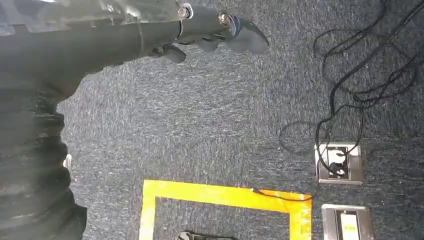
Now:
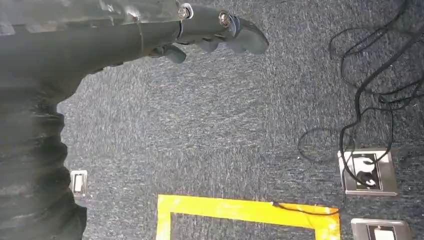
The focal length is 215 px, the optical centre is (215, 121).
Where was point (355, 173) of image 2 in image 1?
[328, 164]
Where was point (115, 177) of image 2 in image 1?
[100, 161]
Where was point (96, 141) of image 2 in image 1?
[82, 126]
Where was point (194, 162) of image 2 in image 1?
[180, 149]
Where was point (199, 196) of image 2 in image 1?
[184, 181]
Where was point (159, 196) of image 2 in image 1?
[145, 181]
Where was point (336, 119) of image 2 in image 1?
[315, 114]
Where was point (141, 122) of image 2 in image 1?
[128, 109]
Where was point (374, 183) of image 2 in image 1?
[344, 172]
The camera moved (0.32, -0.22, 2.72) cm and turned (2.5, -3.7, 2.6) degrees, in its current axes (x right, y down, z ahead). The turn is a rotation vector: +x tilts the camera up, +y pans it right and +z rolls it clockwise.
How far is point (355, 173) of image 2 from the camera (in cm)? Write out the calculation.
In image 1: (328, 164)
Lens distortion: small
Without the rotation = (328, 164) rotated by (-2.5, 3.7, -2.6) degrees = (350, 170)
Shift in x = 350 - 355 = -5 px, too small to triangulate
Estimated depth: about 53.5 cm
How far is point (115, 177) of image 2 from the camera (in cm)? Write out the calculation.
In image 1: (100, 161)
Lens distortion: small
Without the rotation = (100, 161) rotated by (-2.5, 3.7, -2.6) degrees = (118, 174)
Shift in x = 118 - 115 = 3 px, too small to triangulate
Estimated depth: about 90.0 cm
